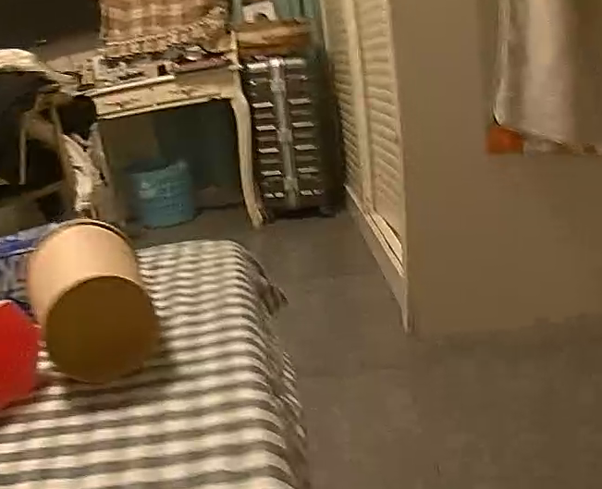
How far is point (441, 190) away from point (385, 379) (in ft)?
1.494

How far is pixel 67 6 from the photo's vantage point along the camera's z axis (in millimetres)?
2493

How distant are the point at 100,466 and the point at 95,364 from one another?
0.085 m

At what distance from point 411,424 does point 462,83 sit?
75.5 cm

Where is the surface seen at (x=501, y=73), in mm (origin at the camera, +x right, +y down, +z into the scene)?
(456, -405, 1216)

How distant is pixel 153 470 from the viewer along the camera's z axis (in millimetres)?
250

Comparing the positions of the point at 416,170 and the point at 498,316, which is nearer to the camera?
the point at 416,170

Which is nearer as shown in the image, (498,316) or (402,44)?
(402,44)

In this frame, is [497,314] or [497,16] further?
[497,314]

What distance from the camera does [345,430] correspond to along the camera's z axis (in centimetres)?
106.4

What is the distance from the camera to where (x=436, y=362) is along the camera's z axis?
1.272 meters

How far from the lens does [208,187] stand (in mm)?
2780

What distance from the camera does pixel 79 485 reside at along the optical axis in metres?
0.242

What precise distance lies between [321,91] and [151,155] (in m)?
0.903

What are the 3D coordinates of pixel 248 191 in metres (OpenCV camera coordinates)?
(-0.222, -0.228, 2.443)

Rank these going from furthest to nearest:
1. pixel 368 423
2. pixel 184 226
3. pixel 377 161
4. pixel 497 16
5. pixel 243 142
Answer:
pixel 184 226 → pixel 243 142 → pixel 377 161 → pixel 497 16 → pixel 368 423

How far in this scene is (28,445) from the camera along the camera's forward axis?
276 millimetres

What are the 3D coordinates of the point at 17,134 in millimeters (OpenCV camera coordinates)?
(-827, -361, 1538)

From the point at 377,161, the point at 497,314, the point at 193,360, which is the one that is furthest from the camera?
the point at 377,161

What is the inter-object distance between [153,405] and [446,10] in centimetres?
115.2

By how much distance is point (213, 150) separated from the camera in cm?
270.0

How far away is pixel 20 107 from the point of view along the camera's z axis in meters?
1.548

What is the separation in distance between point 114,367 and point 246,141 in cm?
210.0
